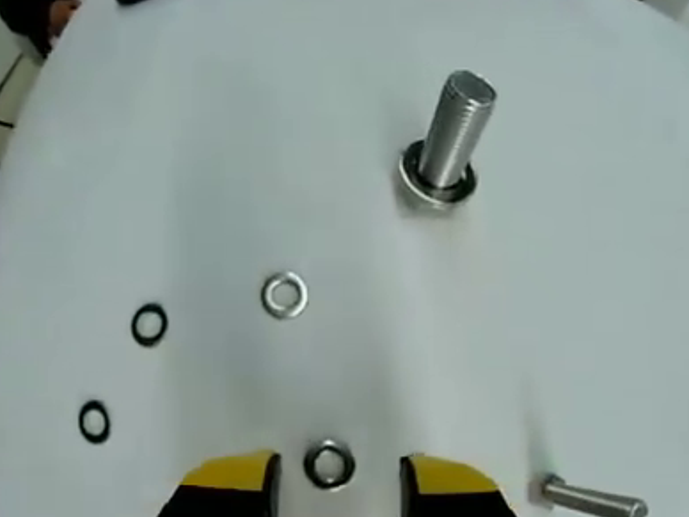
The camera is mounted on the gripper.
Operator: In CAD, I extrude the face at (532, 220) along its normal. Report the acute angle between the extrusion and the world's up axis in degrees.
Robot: around 0 deg
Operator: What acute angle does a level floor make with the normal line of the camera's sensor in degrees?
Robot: around 66 deg
